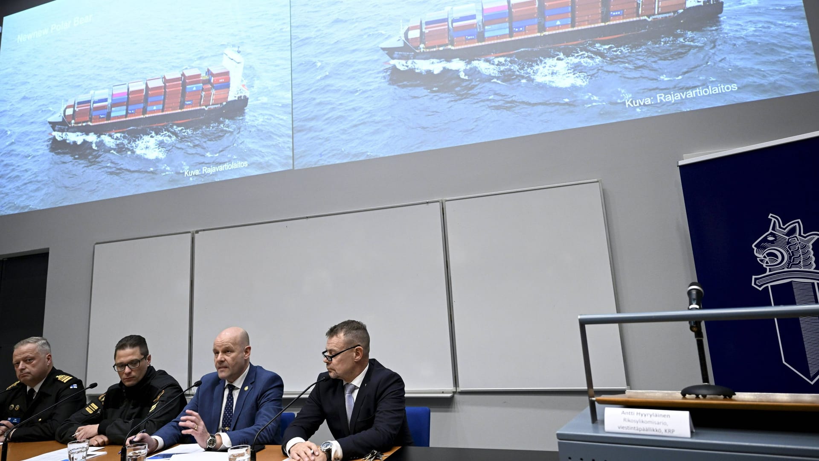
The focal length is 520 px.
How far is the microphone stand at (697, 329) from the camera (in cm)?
146.2
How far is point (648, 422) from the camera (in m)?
1.120
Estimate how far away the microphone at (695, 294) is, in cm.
145.3
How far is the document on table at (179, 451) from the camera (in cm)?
219.3
